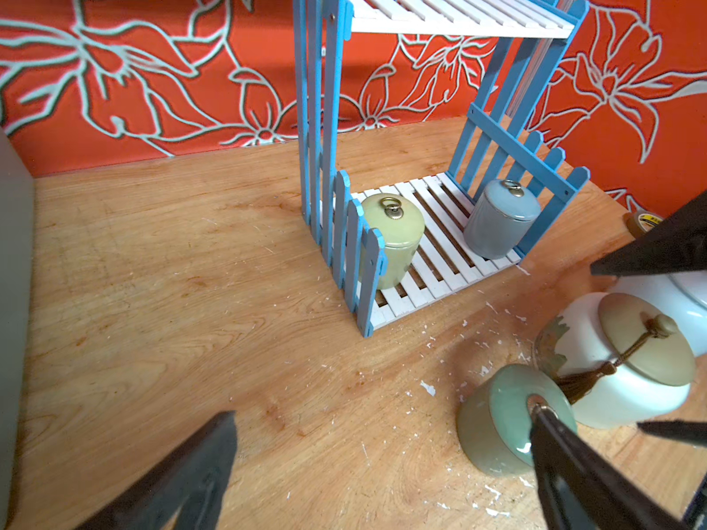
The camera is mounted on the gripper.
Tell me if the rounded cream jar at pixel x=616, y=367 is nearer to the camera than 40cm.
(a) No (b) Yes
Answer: b
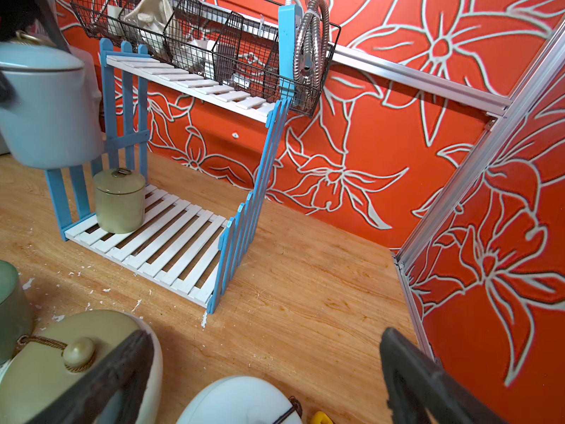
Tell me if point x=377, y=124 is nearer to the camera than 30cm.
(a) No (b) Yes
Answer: a
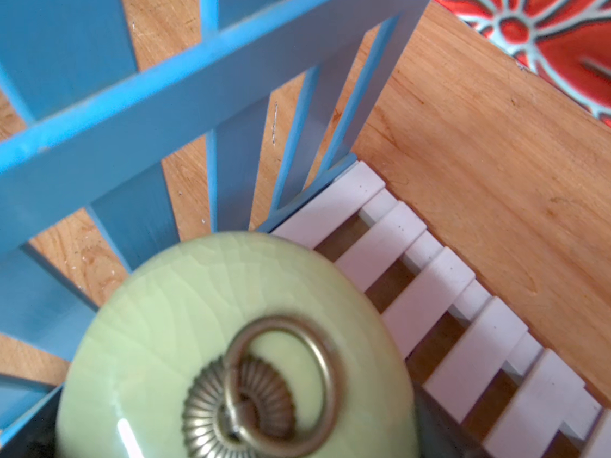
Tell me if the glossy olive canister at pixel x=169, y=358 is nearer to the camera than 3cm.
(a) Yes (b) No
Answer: b
